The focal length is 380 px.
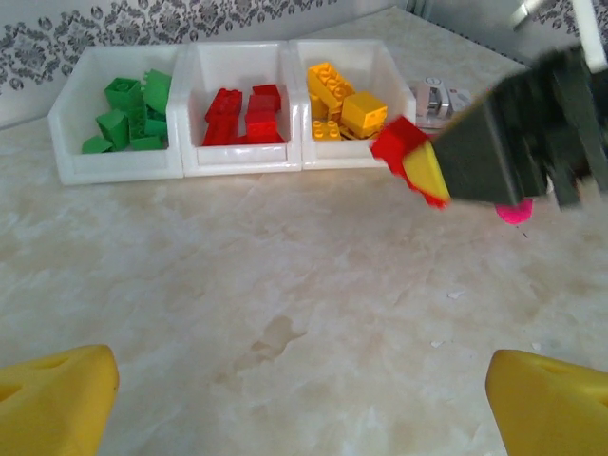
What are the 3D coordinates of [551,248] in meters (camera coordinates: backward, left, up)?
(-0.365, -0.250, -0.017)

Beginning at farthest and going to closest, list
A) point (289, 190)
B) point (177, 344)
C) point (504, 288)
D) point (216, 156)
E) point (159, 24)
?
point (159, 24) → point (289, 190) → point (216, 156) → point (504, 288) → point (177, 344)

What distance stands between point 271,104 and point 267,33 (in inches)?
9.83

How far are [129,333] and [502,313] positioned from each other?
1.024 feet

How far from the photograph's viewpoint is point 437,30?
676mm

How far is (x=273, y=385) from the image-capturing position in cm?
27.8

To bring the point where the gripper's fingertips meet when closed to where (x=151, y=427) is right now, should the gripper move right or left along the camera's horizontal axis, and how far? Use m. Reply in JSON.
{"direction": "left", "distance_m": 0.103}

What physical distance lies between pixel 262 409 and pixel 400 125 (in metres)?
0.22

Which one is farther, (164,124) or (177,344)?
(164,124)

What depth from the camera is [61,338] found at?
0.30 meters

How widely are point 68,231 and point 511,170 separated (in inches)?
14.91

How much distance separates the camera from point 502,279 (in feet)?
1.12

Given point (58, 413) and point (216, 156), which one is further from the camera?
point (216, 156)

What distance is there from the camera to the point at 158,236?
0.36m

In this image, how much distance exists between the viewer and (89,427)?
8.4cm

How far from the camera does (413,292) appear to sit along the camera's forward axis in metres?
0.33

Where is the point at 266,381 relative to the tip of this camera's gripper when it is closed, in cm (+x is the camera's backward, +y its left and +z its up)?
(-18.6, 2.4, -7.8)

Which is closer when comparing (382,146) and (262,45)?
(382,146)

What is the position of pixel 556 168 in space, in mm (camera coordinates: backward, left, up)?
(-173, -121, 29)

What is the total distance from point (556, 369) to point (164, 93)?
0.42 meters

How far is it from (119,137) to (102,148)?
4.1 cm

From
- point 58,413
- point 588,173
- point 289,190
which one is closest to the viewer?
point 58,413

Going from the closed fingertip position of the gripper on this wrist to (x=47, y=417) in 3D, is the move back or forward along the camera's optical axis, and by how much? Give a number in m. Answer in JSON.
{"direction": "back", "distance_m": 0.023}

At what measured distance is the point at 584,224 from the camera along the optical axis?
1.262 ft

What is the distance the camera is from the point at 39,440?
0.07 metres

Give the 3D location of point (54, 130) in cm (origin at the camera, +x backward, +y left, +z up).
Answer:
(-35.7, 23.4, 9.7)

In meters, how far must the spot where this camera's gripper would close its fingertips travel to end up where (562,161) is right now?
0.15
